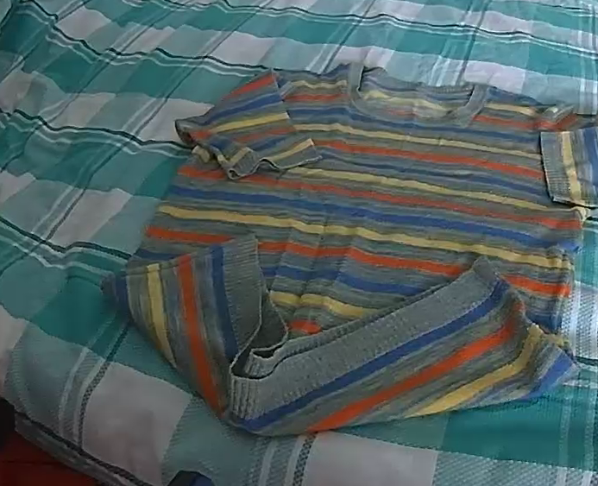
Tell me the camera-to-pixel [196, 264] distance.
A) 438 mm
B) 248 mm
A
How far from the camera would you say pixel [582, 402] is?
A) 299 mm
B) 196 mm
A
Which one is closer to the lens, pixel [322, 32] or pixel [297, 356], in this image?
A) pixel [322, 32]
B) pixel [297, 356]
B
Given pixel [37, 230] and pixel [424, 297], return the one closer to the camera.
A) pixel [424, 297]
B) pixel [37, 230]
A
